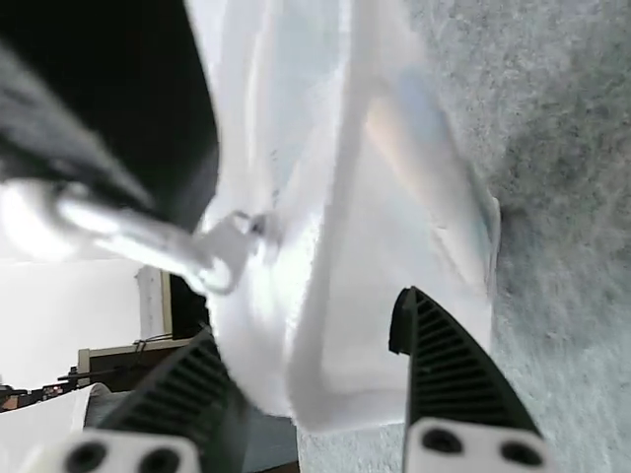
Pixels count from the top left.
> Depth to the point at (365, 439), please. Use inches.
15.7 in
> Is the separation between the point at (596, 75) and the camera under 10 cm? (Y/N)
N
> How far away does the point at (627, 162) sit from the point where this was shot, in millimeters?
206 mm
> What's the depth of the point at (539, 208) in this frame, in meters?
0.245 m
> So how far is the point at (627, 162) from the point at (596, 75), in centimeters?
4.6 cm
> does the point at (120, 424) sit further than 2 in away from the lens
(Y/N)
Y
